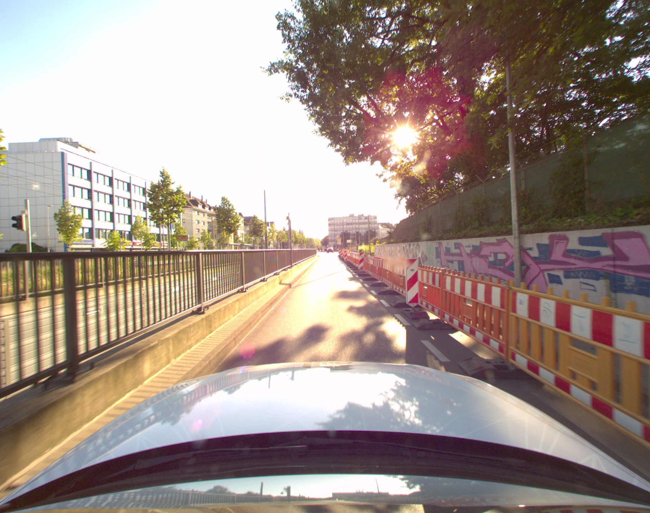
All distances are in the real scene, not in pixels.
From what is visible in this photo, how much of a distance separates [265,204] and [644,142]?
131 feet

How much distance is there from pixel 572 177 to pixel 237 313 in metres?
9.05

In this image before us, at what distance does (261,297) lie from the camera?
334 inches

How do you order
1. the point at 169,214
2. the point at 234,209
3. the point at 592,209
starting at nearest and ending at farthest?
the point at 592,209 < the point at 169,214 < the point at 234,209

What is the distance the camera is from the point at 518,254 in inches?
298

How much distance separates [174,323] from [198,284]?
0.93m

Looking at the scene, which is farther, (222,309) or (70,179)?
(70,179)

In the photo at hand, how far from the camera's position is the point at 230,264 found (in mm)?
6560

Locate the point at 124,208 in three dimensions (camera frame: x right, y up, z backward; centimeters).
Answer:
(-4042, 964, -6065)

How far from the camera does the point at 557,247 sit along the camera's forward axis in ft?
21.1

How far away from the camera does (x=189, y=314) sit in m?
4.61

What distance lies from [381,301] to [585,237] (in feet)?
15.1

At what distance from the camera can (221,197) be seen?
26465mm

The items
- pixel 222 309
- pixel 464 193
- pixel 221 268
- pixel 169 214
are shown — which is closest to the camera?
pixel 222 309

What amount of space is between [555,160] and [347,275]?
33.4 feet

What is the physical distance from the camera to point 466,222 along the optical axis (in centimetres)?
1426

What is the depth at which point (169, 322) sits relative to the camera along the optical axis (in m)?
4.14

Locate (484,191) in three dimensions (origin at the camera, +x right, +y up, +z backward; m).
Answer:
(6.63, 2.67, -12.61)

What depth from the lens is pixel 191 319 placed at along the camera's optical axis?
4319 millimetres

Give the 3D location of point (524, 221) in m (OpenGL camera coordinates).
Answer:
(6.31, 1.11, -9.63)

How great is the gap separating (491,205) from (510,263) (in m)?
4.82

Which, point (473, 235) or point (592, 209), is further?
point (473, 235)

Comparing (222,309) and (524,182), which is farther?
(524,182)
